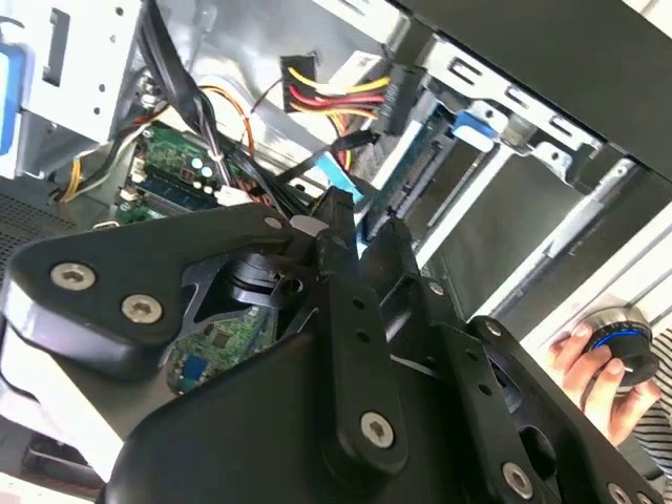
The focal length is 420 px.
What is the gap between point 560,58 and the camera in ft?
0.472

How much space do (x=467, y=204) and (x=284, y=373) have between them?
0.479 feet

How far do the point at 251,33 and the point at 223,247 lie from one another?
0.847 feet

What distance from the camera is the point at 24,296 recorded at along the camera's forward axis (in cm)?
6.1

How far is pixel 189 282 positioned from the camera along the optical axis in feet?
0.286

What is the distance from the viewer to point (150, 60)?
195 mm

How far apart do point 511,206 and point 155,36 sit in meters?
0.218

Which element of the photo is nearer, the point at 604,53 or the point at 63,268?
the point at 63,268

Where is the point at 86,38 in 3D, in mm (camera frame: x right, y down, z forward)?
(-93, -80, 155)

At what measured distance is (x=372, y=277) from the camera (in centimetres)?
13.9

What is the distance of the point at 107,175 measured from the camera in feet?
1.104

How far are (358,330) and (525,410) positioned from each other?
51 millimetres

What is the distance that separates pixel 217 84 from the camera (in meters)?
0.316

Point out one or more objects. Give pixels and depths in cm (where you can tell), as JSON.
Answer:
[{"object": "black plug", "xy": [394, 96], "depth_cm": 14.4}, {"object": "blue-tipped disk wire", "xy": [334, 171]}]

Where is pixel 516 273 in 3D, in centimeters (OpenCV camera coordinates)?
(8.7, 1.1, 19.9)

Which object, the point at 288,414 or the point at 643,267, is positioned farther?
the point at 643,267

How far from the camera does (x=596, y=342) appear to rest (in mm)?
406

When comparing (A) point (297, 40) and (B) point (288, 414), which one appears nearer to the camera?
(B) point (288, 414)
